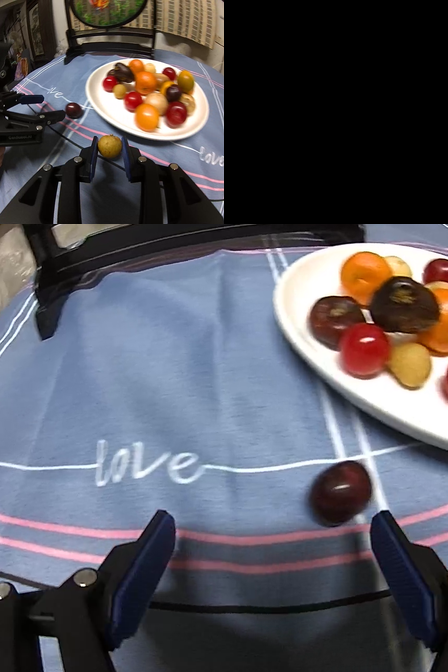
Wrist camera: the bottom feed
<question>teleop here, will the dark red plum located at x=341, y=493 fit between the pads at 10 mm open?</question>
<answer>Nope.</answer>
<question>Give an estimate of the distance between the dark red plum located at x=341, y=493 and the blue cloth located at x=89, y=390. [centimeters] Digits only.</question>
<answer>17.5</answer>
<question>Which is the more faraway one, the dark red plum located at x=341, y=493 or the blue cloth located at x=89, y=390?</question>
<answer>blue cloth</answer>
